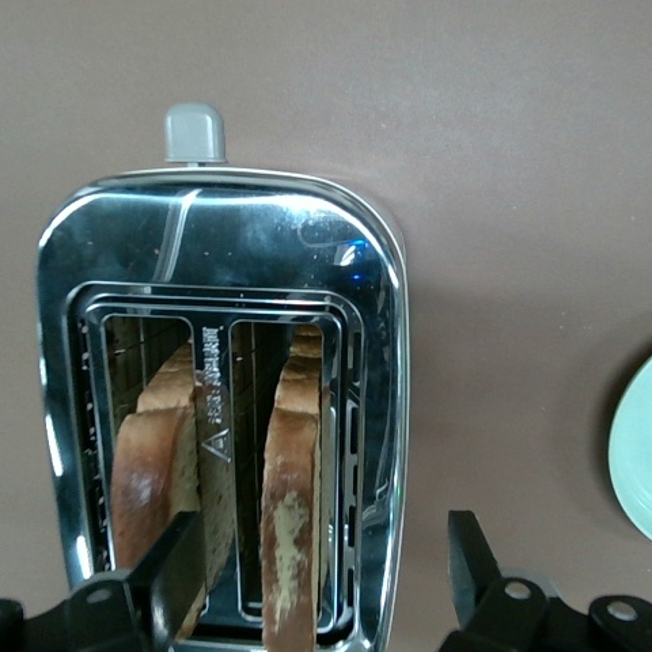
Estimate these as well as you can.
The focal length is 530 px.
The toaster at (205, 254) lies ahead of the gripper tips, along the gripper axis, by 1.5 inches.
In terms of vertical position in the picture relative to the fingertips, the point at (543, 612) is further down.
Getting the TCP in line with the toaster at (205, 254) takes 1.8 inches to the left and 3.5 inches up.
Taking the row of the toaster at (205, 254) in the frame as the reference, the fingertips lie below it.
